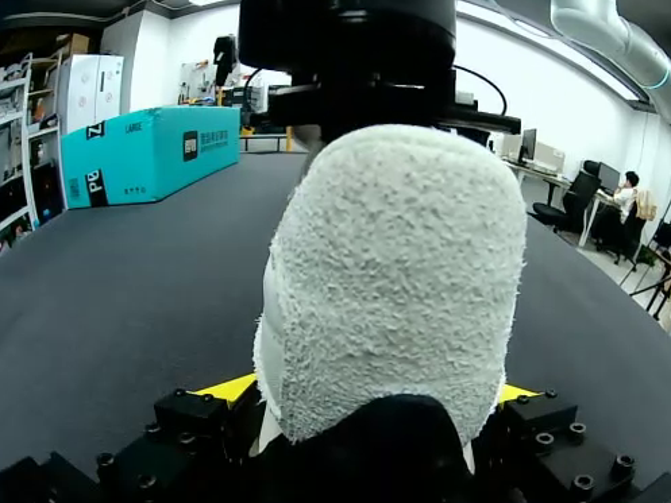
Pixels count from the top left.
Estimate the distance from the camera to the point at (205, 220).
The camera's distance to the point at (205, 220) comes out to 33.2 cm.

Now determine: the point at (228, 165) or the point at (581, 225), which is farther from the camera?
Between the point at (581, 225) and the point at (228, 165), the one that lies farther from the camera is the point at (581, 225).

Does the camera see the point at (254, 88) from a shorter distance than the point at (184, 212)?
No

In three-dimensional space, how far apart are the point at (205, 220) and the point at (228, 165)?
The Euclidean distance from the point at (205, 220) to the point at (228, 165) measures 41.1 cm.

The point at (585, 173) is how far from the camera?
The range from the camera to the point at (585, 173) is 214.7 cm.

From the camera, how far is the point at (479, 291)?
The point at (479, 291) lies at roughly 5.2 cm from the camera.

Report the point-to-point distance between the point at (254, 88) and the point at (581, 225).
The straight-line distance between the point at (254, 88) and the point at (581, 225) is 406.3 cm.

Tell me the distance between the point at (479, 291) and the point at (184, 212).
A straight line from the point at (479, 291) to the point at (184, 212) would be 39.6 cm long.

